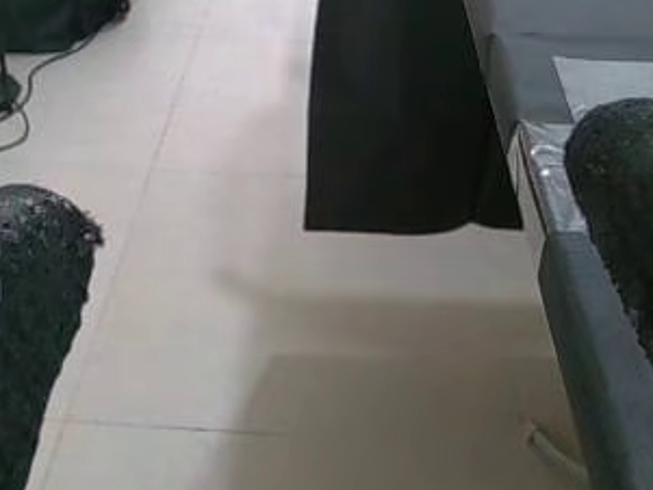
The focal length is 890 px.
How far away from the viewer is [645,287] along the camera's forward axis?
92mm

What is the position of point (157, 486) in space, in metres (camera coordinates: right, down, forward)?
(-0.194, 0.272, 1.045)

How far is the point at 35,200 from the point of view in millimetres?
92

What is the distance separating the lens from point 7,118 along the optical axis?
5.367ft

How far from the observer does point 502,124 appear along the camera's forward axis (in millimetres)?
323

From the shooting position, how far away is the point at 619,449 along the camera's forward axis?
0.195 metres

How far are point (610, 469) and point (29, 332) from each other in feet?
0.480

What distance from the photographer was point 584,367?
216 mm

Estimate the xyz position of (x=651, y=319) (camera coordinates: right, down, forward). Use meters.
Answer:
(0.033, 0.007, 0.092)

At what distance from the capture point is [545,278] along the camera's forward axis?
24.9 centimetres

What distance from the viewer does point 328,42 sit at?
3.260 feet

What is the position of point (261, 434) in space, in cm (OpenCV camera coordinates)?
(-8.1, 22.8, 111.3)

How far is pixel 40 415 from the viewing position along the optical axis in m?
0.089

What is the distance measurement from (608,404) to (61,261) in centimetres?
14.6

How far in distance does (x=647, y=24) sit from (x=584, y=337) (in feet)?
0.657
